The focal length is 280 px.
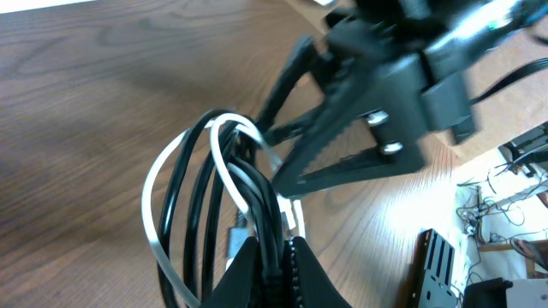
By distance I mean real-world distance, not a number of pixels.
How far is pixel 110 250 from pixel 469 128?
34.6 cm

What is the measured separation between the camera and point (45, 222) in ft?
0.956

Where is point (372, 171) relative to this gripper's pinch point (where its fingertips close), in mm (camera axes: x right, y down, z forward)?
(52, -25, 54)

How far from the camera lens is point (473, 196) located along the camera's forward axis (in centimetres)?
240.1

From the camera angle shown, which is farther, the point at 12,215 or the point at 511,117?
the point at 511,117

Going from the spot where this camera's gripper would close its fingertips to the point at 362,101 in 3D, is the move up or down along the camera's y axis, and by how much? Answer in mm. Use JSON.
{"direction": "up", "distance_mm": 57}

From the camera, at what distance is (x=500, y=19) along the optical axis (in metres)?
0.137

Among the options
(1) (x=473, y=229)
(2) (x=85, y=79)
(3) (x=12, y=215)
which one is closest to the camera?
(3) (x=12, y=215)

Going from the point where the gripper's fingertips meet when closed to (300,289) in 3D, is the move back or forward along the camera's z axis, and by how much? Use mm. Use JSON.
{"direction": "back", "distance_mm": 30}

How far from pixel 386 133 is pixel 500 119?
0.762 meters

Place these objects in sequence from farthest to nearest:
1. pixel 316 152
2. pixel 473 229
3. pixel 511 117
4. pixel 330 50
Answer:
pixel 473 229 → pixel 511 117 → pixel 330 50 → pixel 316 152

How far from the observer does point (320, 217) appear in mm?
459

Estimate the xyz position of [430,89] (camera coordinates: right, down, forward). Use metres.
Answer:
(0.069, -0.029, 0.124)

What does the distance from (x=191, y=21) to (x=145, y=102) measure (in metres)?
0.249

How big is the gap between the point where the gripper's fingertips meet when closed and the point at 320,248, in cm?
35.7

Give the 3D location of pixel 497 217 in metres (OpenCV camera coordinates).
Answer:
(1.874, 0.538, 2.336)

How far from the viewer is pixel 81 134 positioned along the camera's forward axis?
35.5cm

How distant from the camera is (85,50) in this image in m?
0.423

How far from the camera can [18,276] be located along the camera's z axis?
261 mm

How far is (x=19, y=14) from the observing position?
405 millimetres

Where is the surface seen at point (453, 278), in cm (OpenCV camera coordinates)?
(31.6, 22.1, 49.1)

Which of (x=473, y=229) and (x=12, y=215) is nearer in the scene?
(x=12, y=215)

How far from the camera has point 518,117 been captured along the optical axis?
672 mm

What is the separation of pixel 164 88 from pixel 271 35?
0.342 metres

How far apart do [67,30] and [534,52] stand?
2.950 feet

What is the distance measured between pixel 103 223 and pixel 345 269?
13.39 inches
